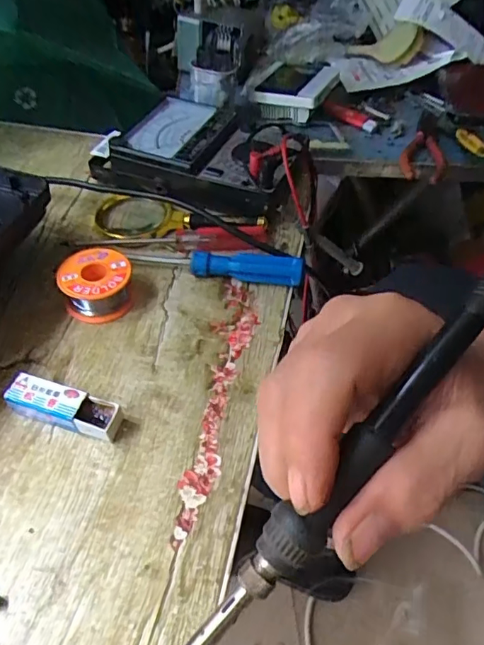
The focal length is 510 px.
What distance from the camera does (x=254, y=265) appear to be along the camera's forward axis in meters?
0.41

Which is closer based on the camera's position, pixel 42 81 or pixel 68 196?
pixel 68 196

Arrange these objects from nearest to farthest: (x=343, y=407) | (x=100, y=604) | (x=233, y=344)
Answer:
(x=343, y=407) → (x=100, y=604) → (x=233, y=344)

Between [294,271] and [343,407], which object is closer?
[343,407]

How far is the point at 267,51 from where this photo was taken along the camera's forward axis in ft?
2.19

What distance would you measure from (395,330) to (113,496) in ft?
0.65

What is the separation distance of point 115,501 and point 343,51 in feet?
2.12

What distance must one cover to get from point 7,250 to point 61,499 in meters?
0.20

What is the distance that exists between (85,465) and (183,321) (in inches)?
5.07

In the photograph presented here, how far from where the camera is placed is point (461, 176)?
58.3 cm

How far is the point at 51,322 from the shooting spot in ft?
1.27

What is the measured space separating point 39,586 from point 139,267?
246 mm

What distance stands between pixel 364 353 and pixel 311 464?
1.67 inches

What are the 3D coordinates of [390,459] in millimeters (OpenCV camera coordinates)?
(52, 48, 181)

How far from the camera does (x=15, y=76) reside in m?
0.58

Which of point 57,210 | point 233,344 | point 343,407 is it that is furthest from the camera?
point 57,210

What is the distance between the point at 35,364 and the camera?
0.36 metres

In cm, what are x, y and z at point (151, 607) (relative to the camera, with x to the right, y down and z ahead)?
(-4.7, 14.6, 26.4)

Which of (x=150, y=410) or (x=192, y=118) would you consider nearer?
(x=150, y=410)

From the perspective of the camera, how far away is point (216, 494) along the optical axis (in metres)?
0.30

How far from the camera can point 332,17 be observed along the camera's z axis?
2.141 ft

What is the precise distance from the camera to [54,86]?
1.938ft

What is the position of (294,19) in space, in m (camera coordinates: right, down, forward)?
(0.067, -0.387, 0.658)
